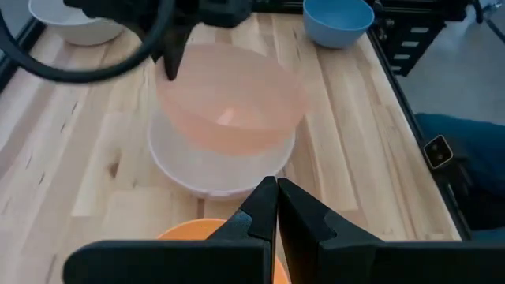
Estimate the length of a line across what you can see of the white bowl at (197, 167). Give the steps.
Actual span ≈ 15.5 cm
Opposite edges: (150, 148), (279, 170)
Span in the image = √((279 - 150)² + (170 - 148)²) = 131 px
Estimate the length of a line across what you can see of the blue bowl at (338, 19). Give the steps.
Actual span ≈ 13.7 cm
Opposite edges: (304, 24), (372, 24)
Span in the image = 372 - 304 = 68 px
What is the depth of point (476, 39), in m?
2.266
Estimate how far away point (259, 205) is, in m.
0.077
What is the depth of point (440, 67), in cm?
198.9
